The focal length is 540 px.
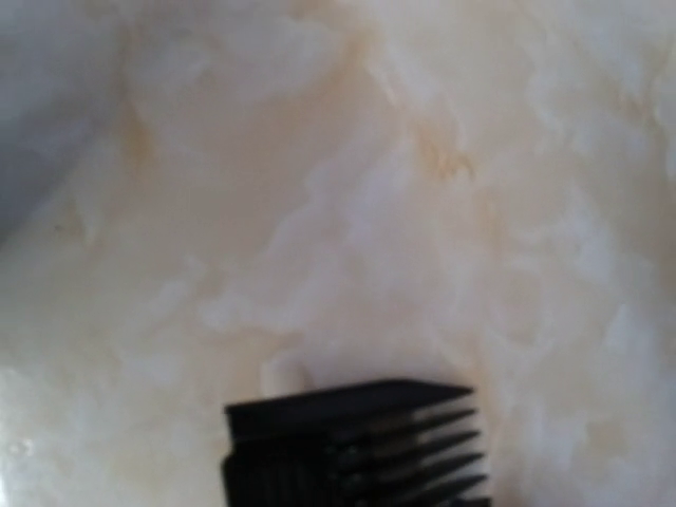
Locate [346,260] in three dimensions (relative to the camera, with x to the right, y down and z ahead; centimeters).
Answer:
(0.3, 0.1, 11.5)

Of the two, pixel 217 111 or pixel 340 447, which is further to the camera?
pixel 217 111

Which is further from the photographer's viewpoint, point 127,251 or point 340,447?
point 127,251

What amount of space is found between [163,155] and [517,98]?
0.281ft

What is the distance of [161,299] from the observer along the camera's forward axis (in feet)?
0.370

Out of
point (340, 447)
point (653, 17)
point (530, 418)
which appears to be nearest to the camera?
point (340, 447)

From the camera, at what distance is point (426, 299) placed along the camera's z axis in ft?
0.373

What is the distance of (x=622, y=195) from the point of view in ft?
0.394

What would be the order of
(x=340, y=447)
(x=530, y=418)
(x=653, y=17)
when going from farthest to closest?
(x=653, y=17) → (x=530, y=418) → (x=340, y=447)

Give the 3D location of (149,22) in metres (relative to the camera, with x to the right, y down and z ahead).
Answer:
(-0.047, -0.060, 0.129)

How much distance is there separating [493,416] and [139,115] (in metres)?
0.105

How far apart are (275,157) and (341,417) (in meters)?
0.060

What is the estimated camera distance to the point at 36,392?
0.353ft

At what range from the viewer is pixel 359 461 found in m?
0.087

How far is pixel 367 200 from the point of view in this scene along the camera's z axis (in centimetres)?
11.8

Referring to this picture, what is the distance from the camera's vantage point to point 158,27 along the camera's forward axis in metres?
0.128

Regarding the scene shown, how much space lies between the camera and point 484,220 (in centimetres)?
11.8

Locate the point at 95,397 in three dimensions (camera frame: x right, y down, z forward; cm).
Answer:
(-5.1, 3.1, 10.8)

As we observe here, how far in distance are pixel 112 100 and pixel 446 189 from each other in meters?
0.083

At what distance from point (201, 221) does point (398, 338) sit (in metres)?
0.050

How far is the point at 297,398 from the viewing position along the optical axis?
9.9 cm

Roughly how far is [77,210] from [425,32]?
9.5cm

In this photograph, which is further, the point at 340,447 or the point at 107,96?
the point at 107,96
